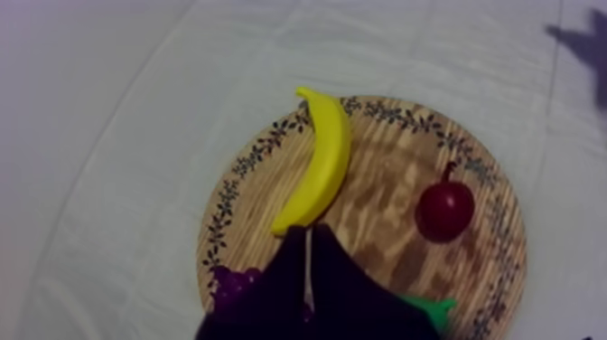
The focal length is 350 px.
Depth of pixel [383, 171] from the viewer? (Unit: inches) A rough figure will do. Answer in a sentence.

Pixel [383, 171] lies at roughly 13in from the camera.

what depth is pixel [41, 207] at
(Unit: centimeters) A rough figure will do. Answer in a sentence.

Pixel [41, 207] has a depth from the camera of 46cm.

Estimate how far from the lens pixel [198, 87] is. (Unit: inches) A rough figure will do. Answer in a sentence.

Along the camera's viewing axis, pixel [198, 87] is 19in out.

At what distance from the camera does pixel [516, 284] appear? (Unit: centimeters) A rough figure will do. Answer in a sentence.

The camera is separated from pixel [516, 284] by 26cm.

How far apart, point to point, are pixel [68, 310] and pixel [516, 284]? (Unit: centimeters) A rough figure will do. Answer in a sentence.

From pixel [68, 310] to pixel [516, 284] it is 58cm.

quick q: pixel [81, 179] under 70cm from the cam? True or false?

true

